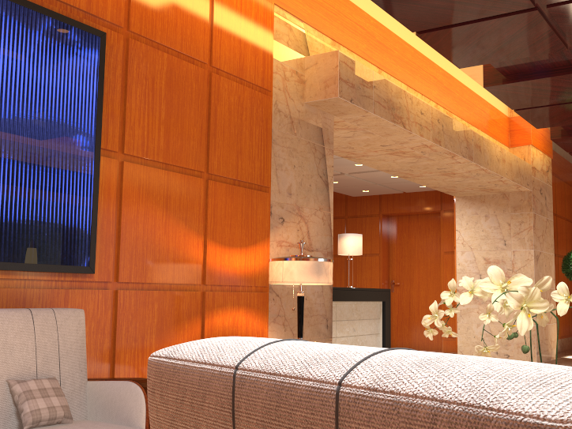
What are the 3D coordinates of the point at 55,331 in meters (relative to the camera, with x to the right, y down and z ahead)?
(-1.16, 0.59, 3.60)

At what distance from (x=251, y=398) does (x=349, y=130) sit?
6761 millimetres

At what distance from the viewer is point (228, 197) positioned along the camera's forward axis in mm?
5243

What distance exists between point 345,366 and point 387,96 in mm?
6515

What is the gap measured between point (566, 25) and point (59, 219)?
4.32 metres

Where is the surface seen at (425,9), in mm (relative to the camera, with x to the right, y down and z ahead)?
(1104, -1626, 5491)

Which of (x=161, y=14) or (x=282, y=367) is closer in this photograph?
(x=282, y=367)

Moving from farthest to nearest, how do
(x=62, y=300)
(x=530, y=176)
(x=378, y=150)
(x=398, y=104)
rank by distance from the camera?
1. (x=530, y=176)
2. (x=378, y=150)
3. (x=398, y=104)
4. (x=62, y=300)

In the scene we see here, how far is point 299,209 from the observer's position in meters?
6.11

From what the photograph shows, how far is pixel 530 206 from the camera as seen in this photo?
1107 cm

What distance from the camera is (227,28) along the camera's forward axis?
5.34 m

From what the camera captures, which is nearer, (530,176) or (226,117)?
(226,117)

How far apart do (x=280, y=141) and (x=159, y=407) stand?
5227 millimetres

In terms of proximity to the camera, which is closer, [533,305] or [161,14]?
[533,305]

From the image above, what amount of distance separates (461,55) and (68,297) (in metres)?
4.29

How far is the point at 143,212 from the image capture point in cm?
453

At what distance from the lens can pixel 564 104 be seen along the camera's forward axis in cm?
807

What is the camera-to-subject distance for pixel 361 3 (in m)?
7.29

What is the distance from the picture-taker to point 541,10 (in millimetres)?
5525

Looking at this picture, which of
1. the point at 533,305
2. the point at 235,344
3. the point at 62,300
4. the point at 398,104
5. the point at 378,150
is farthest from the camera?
the point at 378,150

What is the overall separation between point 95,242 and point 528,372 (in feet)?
12.8

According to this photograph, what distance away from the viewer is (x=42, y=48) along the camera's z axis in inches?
154

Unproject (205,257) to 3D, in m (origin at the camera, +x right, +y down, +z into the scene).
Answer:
(-0.57, 0.30, 5.01)
